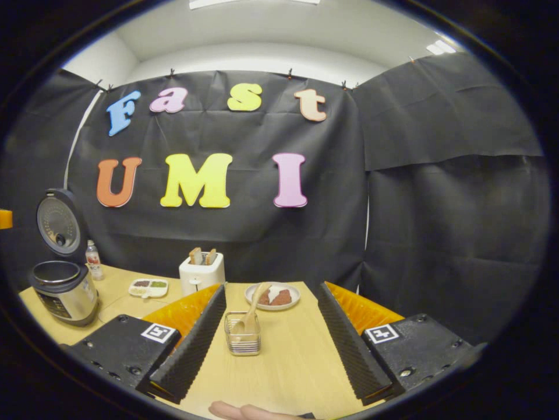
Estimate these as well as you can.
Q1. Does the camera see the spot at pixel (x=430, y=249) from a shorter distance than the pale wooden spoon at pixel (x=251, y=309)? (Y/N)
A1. N.

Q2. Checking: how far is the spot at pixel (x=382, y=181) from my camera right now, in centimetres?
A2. Close to 89.0 cm.

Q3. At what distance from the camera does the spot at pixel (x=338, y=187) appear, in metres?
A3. About 0.975 m from the camera.

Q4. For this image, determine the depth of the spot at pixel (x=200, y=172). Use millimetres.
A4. It's 865 mm away.

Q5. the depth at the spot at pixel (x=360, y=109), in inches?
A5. Close to 40.1 in.

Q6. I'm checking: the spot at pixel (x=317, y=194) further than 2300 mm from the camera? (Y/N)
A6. N.

